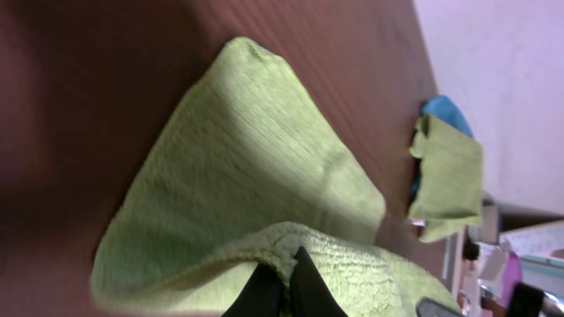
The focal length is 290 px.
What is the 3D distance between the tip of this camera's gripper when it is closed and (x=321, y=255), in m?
0.02

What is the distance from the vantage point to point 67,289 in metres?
0.12

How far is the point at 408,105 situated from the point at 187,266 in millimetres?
454

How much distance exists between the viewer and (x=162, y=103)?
0.14 m

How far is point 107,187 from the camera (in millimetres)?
126

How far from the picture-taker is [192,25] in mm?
154

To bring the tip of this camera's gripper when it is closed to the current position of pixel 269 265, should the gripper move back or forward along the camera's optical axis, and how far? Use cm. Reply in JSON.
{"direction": "back", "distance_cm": 1.9}

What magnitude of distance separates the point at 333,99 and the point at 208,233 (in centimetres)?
18.1

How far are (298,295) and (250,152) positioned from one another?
0.450 ft

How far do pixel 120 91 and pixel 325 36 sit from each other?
0.642ft

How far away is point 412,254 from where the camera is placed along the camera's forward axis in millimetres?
563

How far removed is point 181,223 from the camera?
0.16m

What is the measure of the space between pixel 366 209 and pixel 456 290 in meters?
1.05

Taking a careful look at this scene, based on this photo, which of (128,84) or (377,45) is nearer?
(128,84)

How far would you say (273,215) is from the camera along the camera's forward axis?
215 mm

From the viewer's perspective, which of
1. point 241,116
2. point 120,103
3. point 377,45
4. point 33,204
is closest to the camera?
point 33,204

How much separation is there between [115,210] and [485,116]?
0.85 metres

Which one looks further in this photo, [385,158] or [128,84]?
[385,158]

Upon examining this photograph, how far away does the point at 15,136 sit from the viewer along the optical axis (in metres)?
0.10

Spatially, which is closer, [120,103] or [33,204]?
[33,204]

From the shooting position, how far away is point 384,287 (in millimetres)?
165

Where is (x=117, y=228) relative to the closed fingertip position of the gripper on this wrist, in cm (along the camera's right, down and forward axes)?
(-7.6, -0.2, 3.5)

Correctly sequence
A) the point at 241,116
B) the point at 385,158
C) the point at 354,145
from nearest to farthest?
the point at 241,116
the point at 354,145
the point at 385,158

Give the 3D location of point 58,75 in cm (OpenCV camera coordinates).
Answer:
(-8.7, -3.2, 11.0)

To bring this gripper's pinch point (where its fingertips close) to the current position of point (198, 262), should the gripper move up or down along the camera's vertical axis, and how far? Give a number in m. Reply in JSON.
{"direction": "down", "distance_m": 0.025}

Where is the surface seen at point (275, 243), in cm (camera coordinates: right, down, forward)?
(-0.3, 2.6, 8.9)

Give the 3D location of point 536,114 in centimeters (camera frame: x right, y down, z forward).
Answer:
(59.9, -10.5, 67.3)
